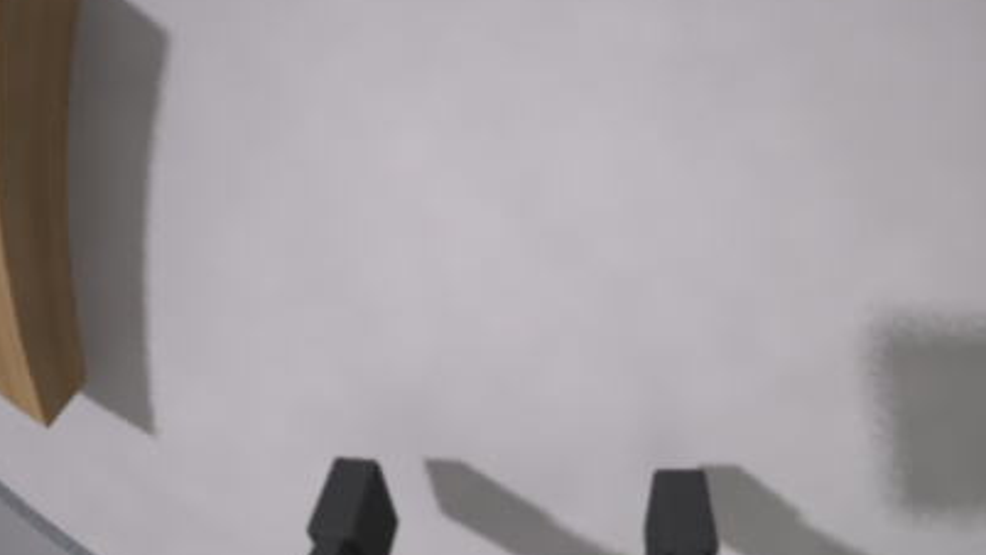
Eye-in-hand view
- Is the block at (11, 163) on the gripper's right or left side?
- Left, as far as I can tell.
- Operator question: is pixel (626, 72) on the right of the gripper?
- yes
